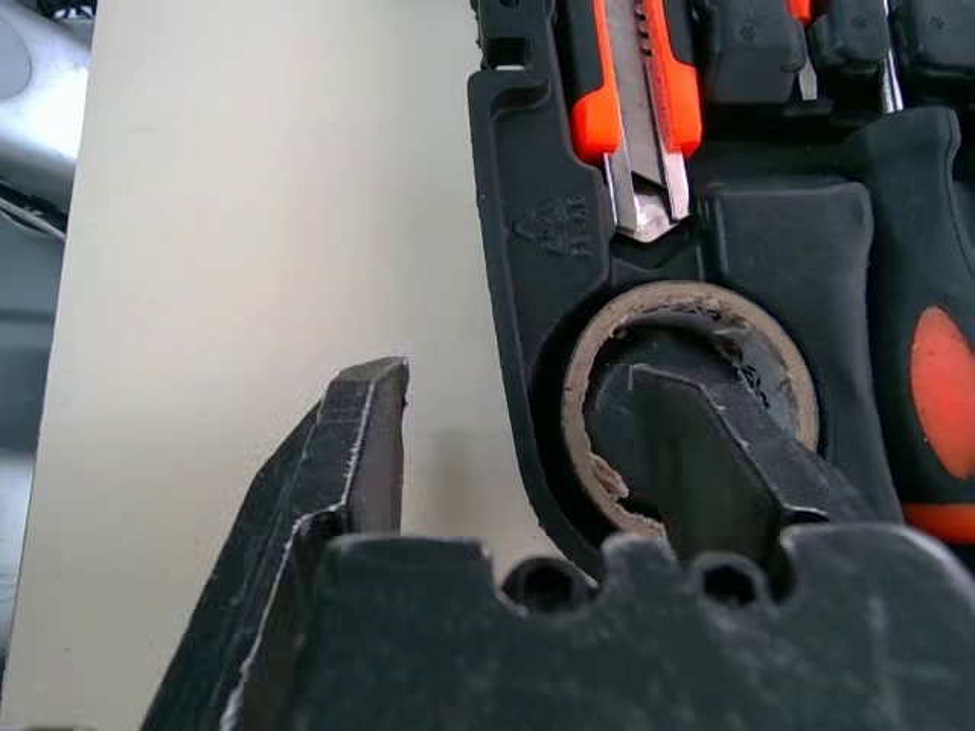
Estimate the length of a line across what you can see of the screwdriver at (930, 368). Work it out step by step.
Real size: about 10.8 cm
Endpoints: (892, 50), (951, 542)
Size in pixels = sqrt((951 - 892)^2 + (542 - 50)^2) = 496 px
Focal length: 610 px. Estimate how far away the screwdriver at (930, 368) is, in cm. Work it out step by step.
Depth = focal length * real size / size in pixels = 610 * 10.8 / 496 = 13.3 cm
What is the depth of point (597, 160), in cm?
13.1
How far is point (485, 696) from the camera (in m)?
0.049
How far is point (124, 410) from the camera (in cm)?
12.9
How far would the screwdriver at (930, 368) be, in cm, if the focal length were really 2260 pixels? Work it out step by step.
Depth = focal length * real size / size in pixels = 2260 * 10.8 / 496 = 49.2 cm
